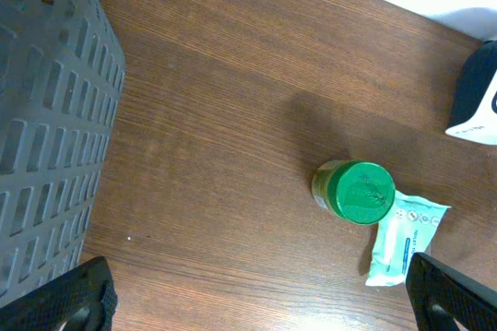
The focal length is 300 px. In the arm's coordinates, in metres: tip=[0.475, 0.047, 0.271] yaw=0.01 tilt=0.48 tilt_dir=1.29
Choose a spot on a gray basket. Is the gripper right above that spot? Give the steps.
Gray basket: pixel (46, 63)
Where the gripper would land: (226, 193)
Offset right in the picture ≈ -0.105 m
Offset up in the picture ≈ 0.088 m
Picture right, in the arm's axes = (cos(yaw), sin(yaw)) = (cos(0.01), sin(0.01)) = (1.000, 0.010)
Picture up, in the arm's axes = (-sin(yaw), cos(yaw)) = (-0.010, 1.000)
Move = offset right × picture right + offset up × picture up = -0.105 × (1.000, 0.010) + 0.088 × (-0.010, 1.000) = (-0.106, 0.087) m
Target = tip + move = (0.475, 0.047) + (-0.106, 0.087) = (0.369, 0.134) m
Distance to move = √((-0.106)² + 0.087²) = 0.137 m
Lined up (within 0.02 m)? 0.137 ≥ 0.02, so no
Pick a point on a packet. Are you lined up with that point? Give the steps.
Packet: pixel (407, 228)
Where the gripper would land: (226, 193)
Offset right in the picture ≈ 0.231 m
Offset up in the picture ≈ -0.043 m
Picture right, in the arm's axes = (cos(yaw), sin(yaw)) = (cos(0.01), sin(0.01)) = (1.000, 0.010)
Picture up, in the arm's axes = (-sin(yaw), cos(yaw)) = (-0.010, 1.000)
Move = offset right × picture right + offset up × picture up = 0.231 × (1.000, 0.010) + (-0.043) × (-0.010, 1.000) = (0.231, -0.041) m
Target = tip + move = (0.475, 0.047) + (0.231, -0.041) = (0.706, 0.006) m
Distance to move = √(0.231² + (-0.041)²) = 0.235 m
Lined up (within 0.02 m)? 0.235 ≥ 0.02, so no
